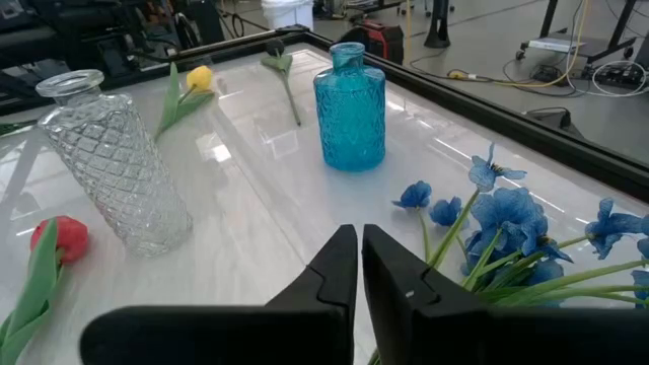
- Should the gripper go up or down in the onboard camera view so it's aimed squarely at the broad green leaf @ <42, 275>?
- down
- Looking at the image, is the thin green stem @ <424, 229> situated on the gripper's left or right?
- right
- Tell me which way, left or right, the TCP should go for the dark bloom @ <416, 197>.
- right
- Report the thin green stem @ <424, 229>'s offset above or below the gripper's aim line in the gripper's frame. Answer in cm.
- down: 6.6 cm
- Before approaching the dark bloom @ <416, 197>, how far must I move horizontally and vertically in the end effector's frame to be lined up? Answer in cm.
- right: 6.1 cm / down: 5.0 cm
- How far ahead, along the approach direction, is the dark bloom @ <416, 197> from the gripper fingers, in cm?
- ~15.3 cm
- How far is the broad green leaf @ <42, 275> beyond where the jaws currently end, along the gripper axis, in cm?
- ~8.7 cm
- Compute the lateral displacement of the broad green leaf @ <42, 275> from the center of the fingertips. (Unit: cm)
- left: 20.6 cm
